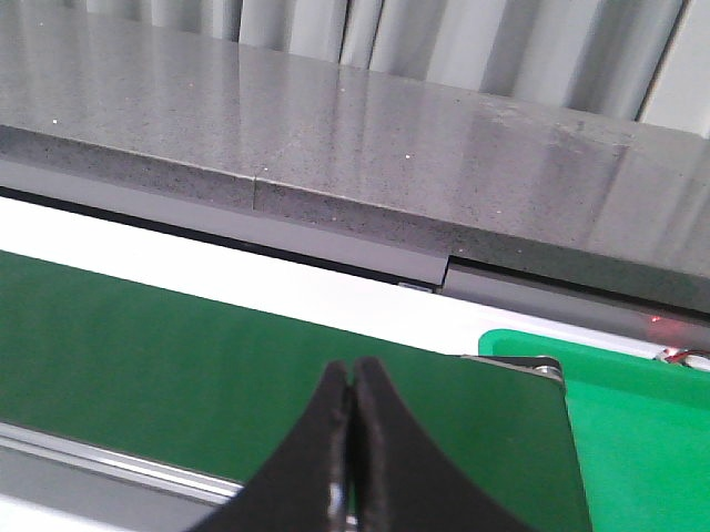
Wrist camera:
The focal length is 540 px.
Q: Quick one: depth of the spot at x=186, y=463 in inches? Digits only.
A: 11.9
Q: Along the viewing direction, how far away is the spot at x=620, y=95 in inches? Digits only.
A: 36.6
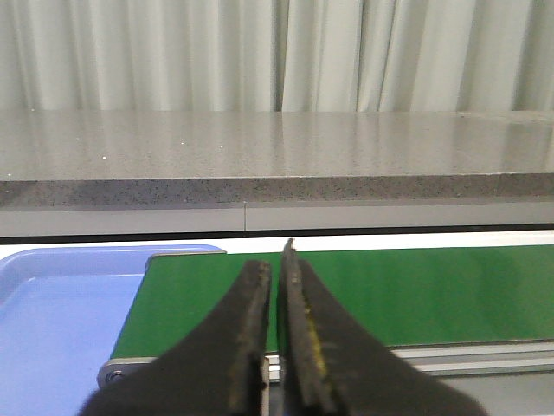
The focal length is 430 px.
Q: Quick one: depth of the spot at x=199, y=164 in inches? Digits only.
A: 25.5
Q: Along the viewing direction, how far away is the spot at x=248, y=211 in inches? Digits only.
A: 24.2
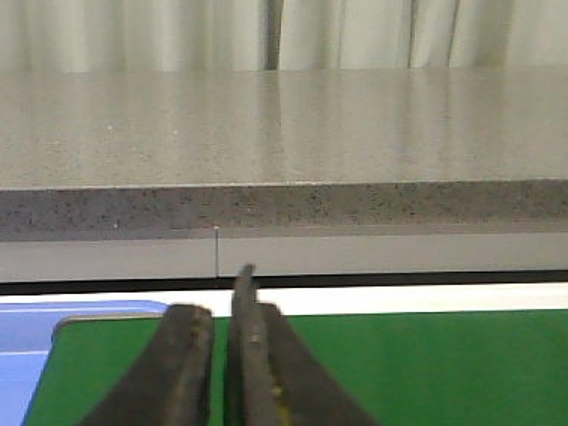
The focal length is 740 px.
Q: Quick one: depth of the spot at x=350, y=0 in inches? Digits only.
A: 39.3
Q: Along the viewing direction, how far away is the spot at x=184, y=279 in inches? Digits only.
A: 24.8
